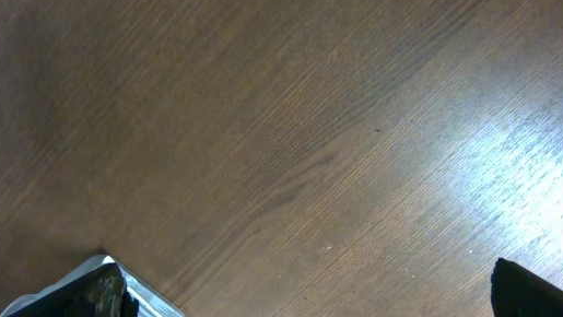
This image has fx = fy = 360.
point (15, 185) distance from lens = 13 in
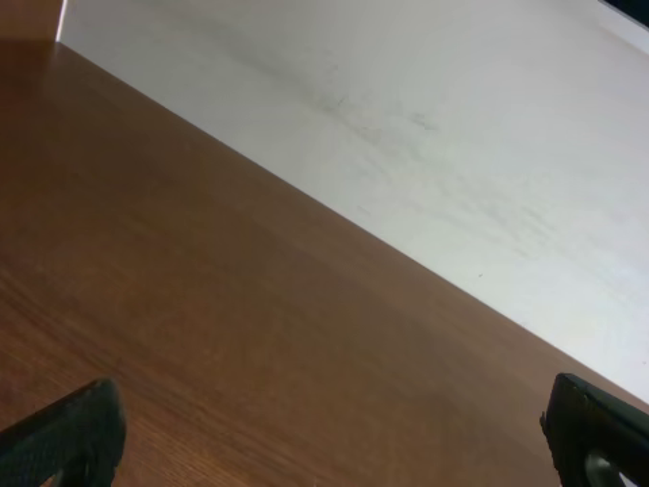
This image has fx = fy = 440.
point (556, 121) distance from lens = 21 in
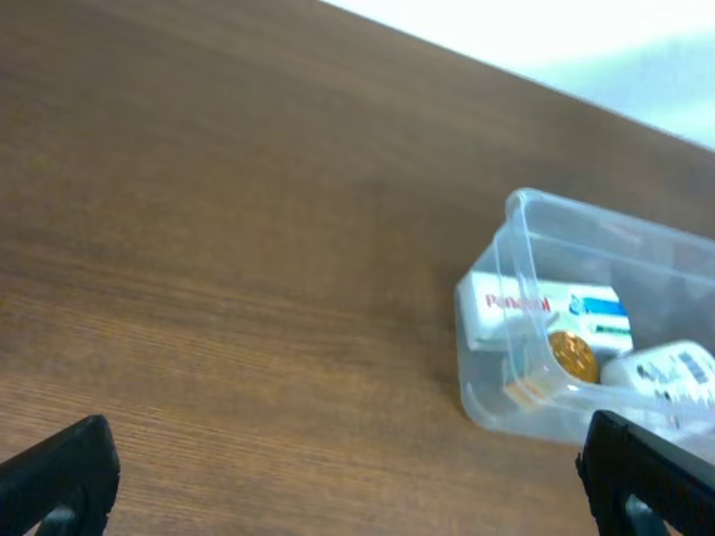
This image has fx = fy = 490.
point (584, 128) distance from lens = 23 in
